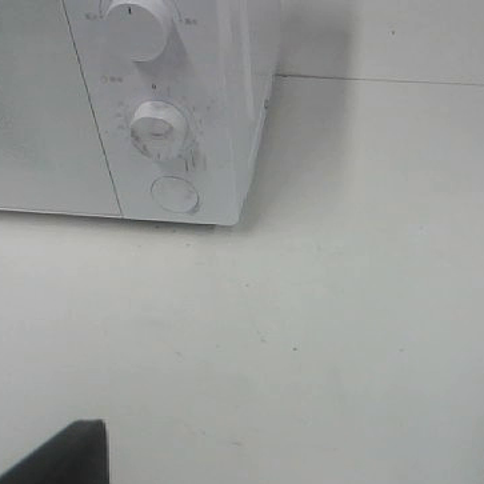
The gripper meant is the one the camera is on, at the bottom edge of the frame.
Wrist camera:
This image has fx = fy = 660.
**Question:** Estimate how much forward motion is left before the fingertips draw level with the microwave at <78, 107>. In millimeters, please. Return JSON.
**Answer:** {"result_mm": 370}

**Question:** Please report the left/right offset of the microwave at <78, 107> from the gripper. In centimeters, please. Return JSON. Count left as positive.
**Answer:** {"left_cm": 14.3}

